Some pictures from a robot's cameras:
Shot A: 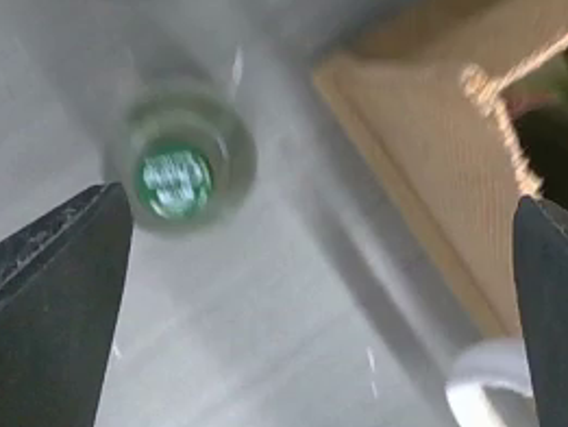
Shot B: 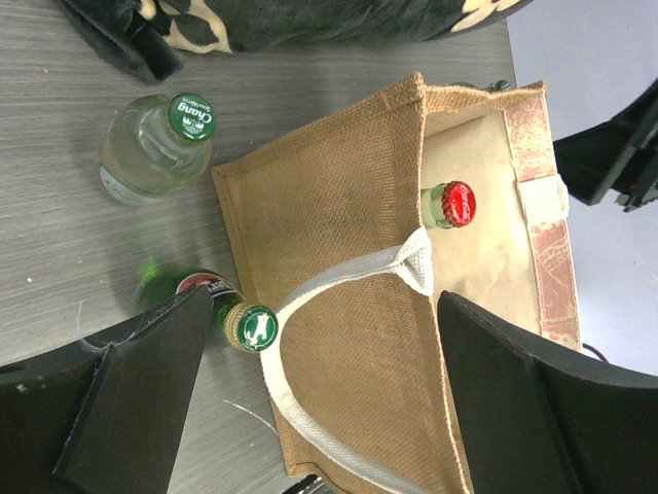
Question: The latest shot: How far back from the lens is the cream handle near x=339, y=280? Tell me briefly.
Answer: About 238 millimeters from the camera.

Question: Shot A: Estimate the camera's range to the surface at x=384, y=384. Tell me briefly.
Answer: It's 489 millimeters away.

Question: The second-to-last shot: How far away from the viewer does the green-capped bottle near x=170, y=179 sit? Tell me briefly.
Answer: Roughly 292 millimeters from the viewpoint.

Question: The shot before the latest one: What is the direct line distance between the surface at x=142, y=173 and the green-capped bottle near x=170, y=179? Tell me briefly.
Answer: About 10 millimeters, straight-line.

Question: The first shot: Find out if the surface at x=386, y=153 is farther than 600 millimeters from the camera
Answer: no

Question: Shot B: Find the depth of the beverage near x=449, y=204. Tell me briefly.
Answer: Estimated at 236 millimeters.

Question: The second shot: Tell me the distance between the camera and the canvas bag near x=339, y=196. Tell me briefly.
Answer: Around 281 millimeters.

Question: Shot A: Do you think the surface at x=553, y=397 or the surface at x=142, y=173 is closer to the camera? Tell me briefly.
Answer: Pretty sure it's the surface at x=553, y=397.

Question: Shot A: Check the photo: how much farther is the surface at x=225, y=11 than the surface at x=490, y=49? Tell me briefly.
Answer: My estimate is 210 millimeters.

